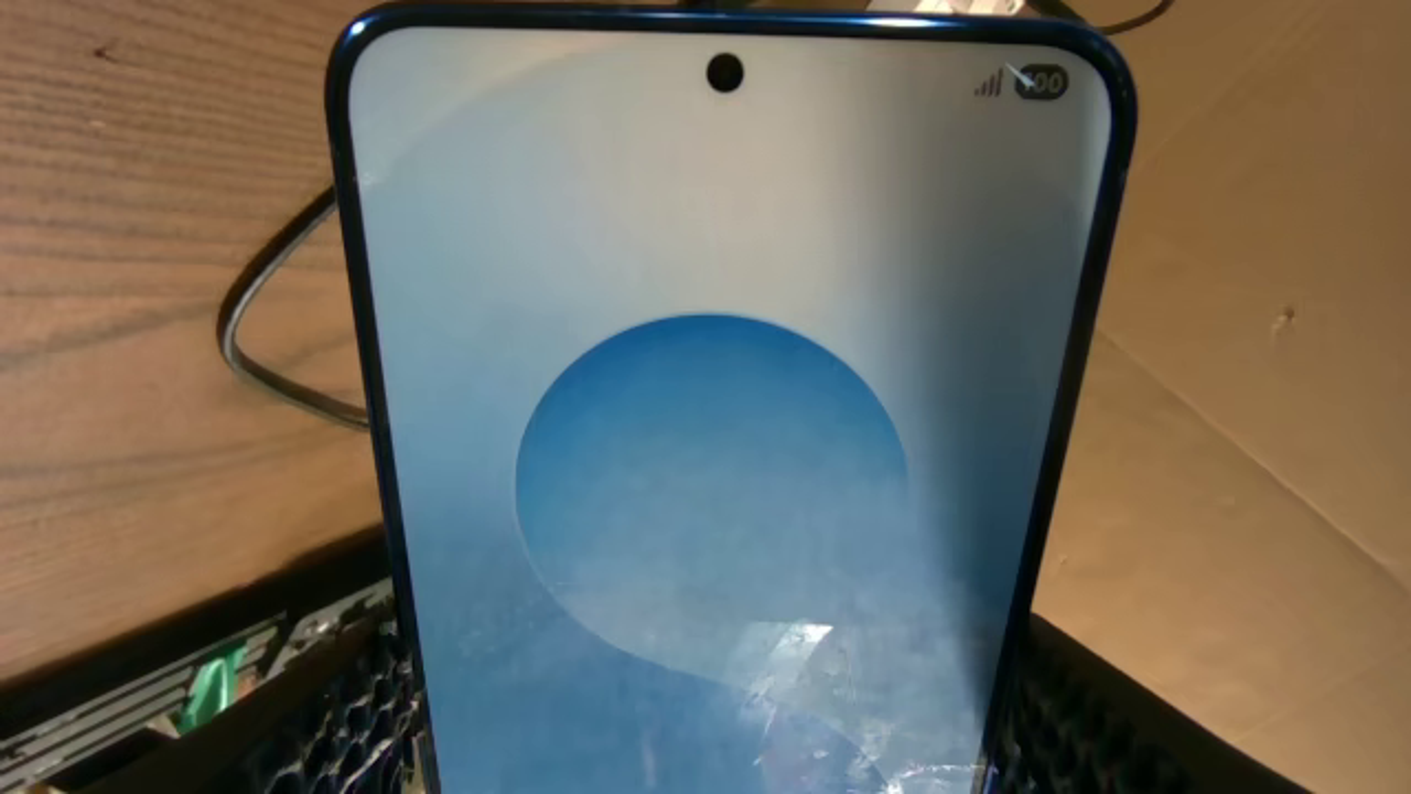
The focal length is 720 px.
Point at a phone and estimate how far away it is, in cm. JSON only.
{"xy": [728, 232], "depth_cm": 6.8}
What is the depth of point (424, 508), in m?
0.079
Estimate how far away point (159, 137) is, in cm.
17.0
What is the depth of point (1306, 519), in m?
0.702
